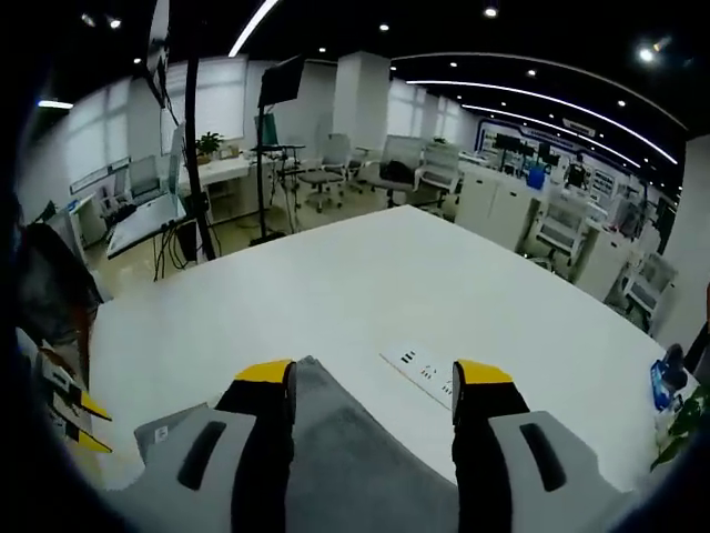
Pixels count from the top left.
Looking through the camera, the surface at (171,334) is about 0.31 m away.
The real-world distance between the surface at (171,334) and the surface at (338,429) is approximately 0.35 m.
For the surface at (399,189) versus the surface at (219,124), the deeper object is the surface at (219,124).
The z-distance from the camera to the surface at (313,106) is 4.00 m.
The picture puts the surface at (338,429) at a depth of 0.24 m.
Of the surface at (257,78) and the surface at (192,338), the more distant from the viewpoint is the surface at (257,78).
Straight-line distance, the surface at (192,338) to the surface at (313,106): 5.03 m.
